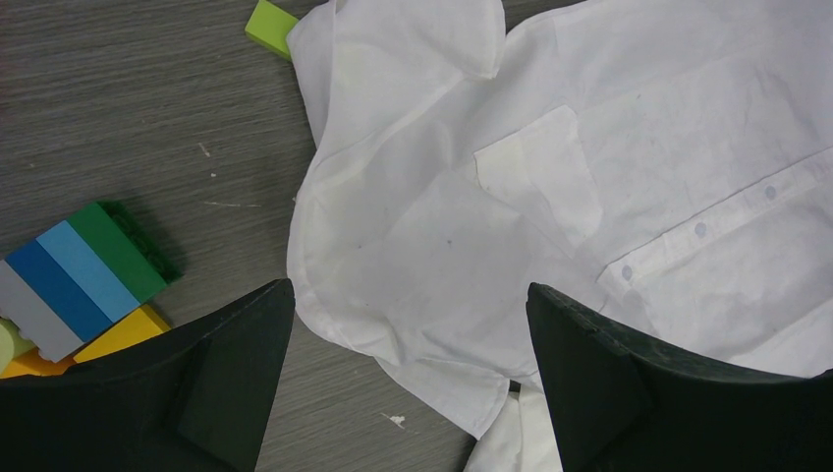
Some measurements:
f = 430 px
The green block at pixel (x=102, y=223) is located 20.9 cm from the end effector's fingertips.
